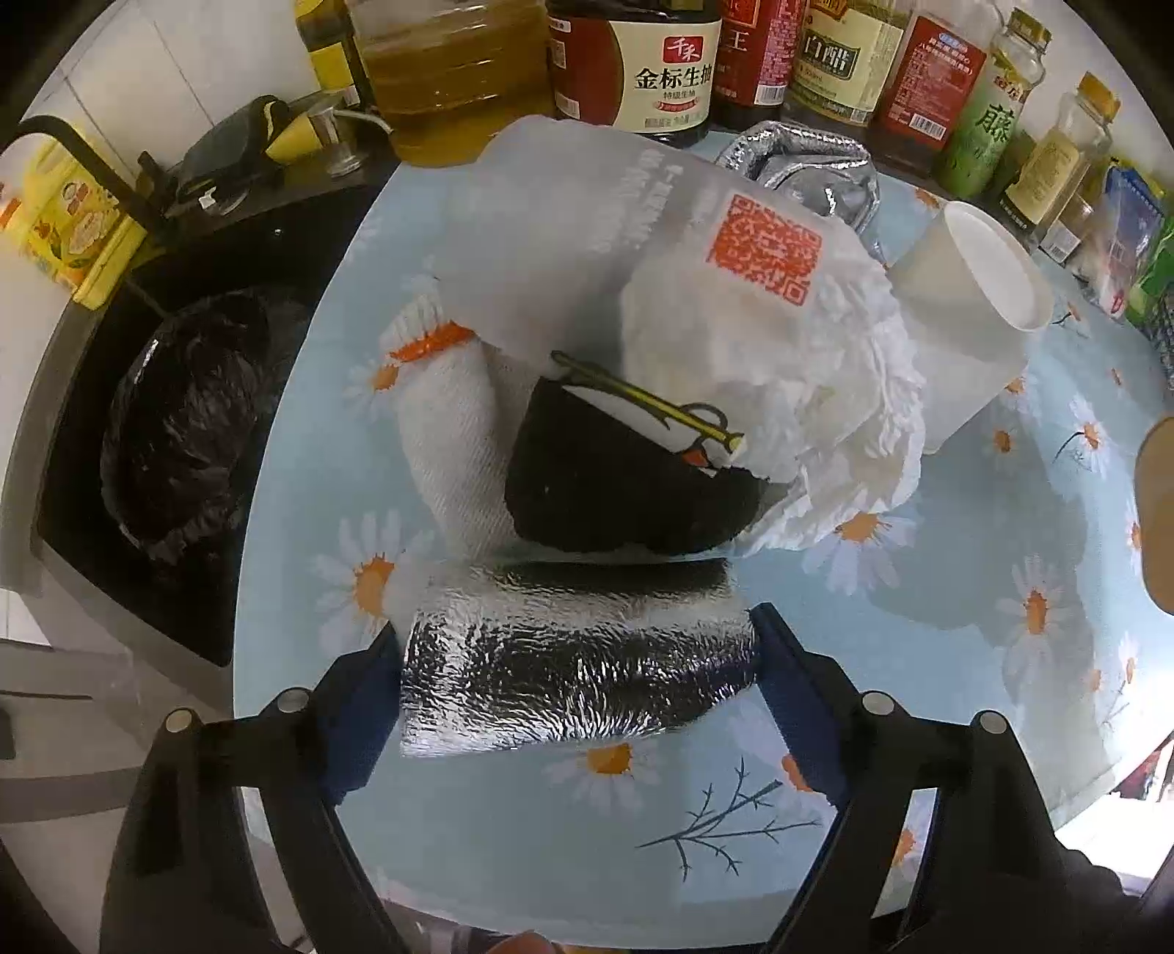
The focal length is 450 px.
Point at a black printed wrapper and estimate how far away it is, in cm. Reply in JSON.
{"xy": [624, 477], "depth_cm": 11.3}
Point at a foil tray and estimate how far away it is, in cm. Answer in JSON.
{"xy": [800, 165], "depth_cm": 11.7}
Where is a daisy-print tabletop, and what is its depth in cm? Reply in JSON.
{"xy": [954, 660], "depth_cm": 13.8}
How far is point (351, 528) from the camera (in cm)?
16.4
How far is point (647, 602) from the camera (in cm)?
10.7
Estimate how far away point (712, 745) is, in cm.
13.8
